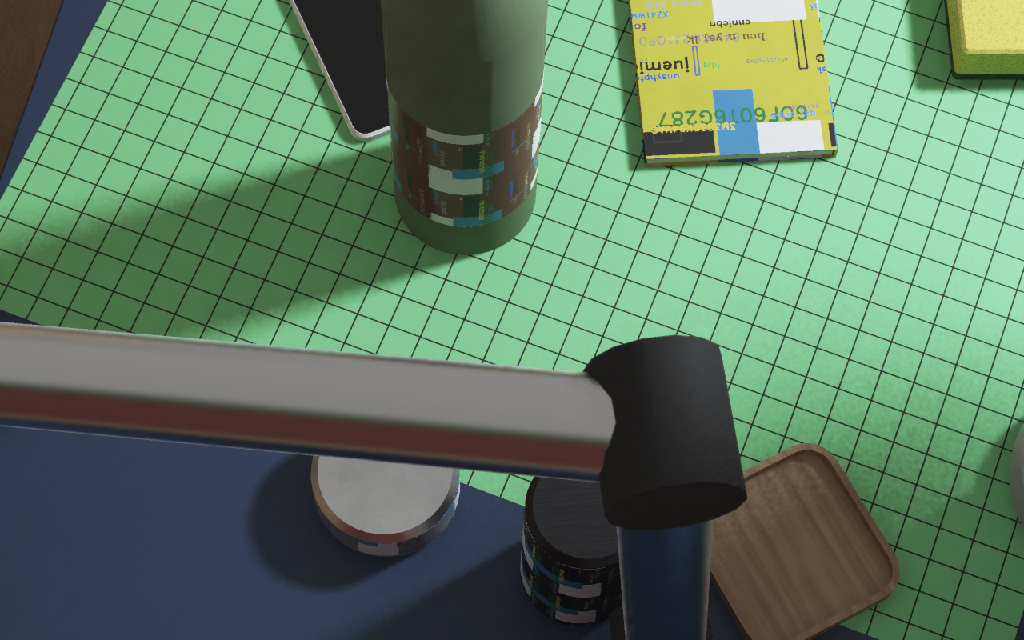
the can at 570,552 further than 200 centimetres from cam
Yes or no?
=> no
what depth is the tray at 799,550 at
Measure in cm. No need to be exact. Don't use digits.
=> one hundred twenty-six centimetres
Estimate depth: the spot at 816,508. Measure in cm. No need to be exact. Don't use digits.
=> one hundred twenty-seven centimetres
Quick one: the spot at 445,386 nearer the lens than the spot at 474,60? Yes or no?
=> yes
